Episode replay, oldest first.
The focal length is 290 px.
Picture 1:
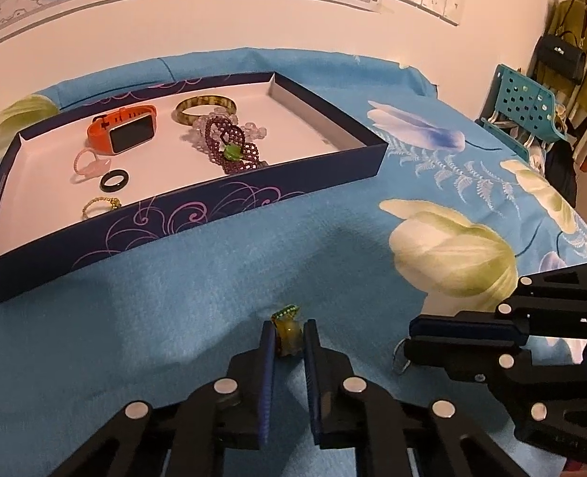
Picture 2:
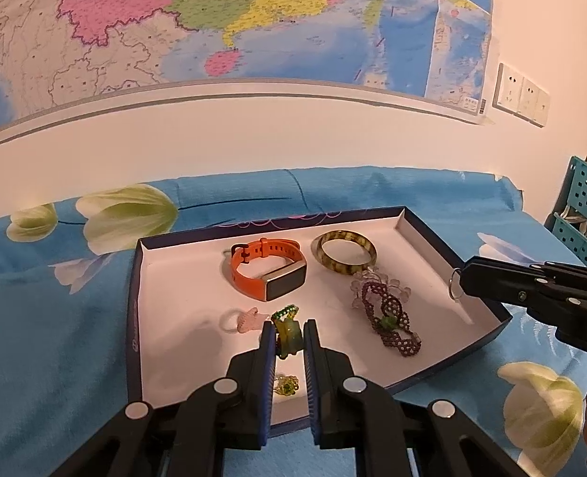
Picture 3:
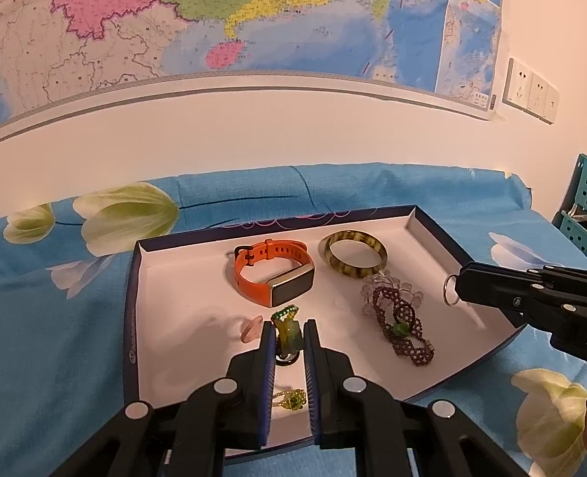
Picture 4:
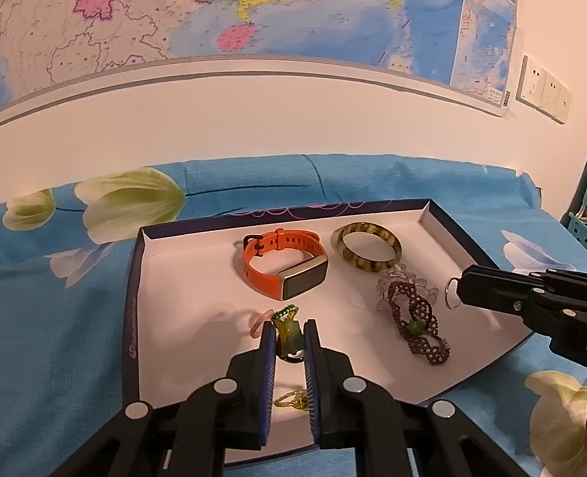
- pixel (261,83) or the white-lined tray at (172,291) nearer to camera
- the white-lined tray at (172,291)
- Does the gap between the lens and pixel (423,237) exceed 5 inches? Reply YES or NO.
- YES
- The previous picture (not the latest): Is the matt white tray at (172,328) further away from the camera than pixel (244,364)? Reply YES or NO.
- YES
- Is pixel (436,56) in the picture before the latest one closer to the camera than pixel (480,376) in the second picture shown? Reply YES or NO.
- NO
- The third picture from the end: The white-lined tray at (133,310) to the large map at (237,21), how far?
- 11 inches
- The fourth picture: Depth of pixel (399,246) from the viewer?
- 10 inches
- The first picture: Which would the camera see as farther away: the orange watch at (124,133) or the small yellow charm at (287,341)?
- the orange watch
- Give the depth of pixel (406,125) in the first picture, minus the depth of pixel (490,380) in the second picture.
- 6 inches
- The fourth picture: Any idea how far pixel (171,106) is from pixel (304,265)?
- 8 inches
